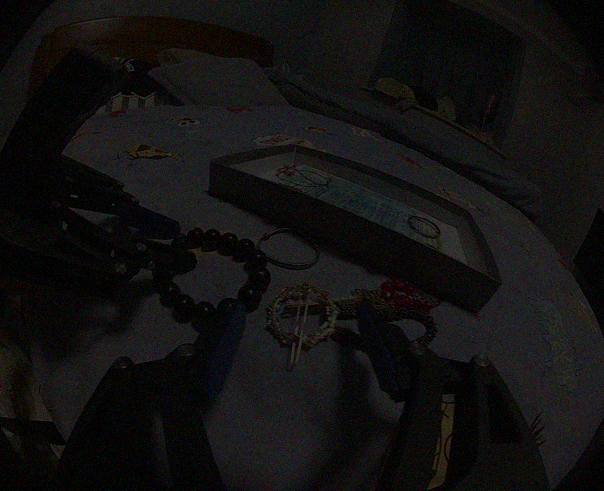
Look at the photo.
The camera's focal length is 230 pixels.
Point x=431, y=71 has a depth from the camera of 1772 mm.
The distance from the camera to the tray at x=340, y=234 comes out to 181 mm.
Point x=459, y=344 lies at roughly 124 mm from the camera.
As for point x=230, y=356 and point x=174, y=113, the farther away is point x=174, y=113.
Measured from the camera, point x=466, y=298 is 150 mm away.
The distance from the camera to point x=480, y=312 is 153 mm.
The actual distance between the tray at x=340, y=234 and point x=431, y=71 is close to 2991 mm.
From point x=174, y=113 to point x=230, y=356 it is 736 mm.
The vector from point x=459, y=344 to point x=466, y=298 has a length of 45 mm.
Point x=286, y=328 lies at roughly 124 mm from the camera.
